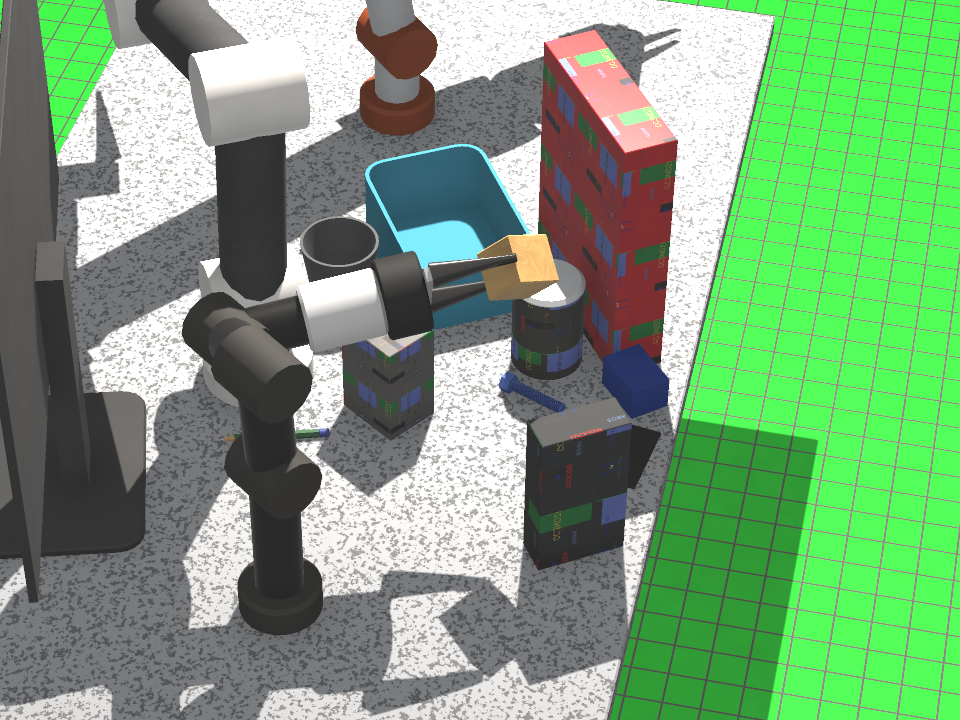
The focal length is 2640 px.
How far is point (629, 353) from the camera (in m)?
2.705
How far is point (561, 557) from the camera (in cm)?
253.4
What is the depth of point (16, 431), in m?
2.200
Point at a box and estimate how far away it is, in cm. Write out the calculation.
Location: (607, 191)
Opposite edges: (602, 360), (612, 53)
Size in the image = sqrt((612 - 602)^2 + (360 - 53)^2) = 307 px
Actual size ≈ 32.2 cm
Depth = focal length * actual size / size in the image = 2640 * 32.2 / 307 = 276.9 cm
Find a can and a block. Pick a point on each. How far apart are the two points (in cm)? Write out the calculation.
Can: pixel (550, 327), depth ≈ 267.4 cm
Block: pixel (635, 381), depth ≈ 267.5 cm
Offset in the image plane ≈ 10.2 cm
Depth offset = 267.5 - 267.4 = 0.1 cm
Straight-line distance = sqrt(offset in the image plane^2 + depth offset^2) = sqrt(10.2^2 + 0.1^2) = 10.2 cm
